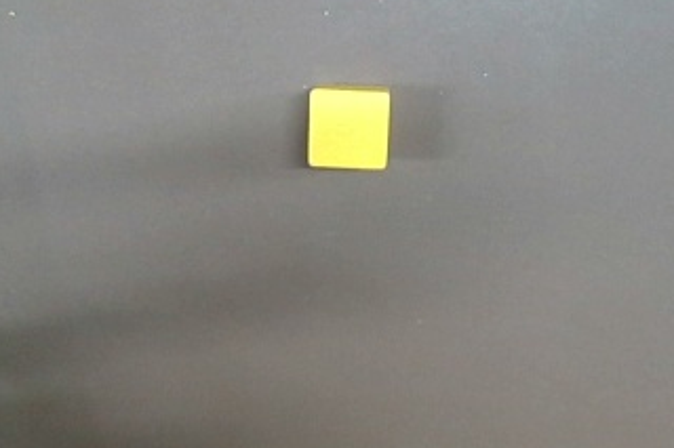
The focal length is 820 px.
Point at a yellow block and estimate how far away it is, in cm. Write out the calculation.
Location: (346, 116)
Endpoints: (348, 87), (348, 169)
Size in pixels = 169 - 87 = 82 px
Actual size ≈ 5.2 cm
Depth = focal length × actual size / size in pixels = 820 × 5.2 / 82 = 52.0 cm
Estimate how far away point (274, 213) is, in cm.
57.9
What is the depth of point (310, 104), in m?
0.52
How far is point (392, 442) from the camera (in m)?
0.62
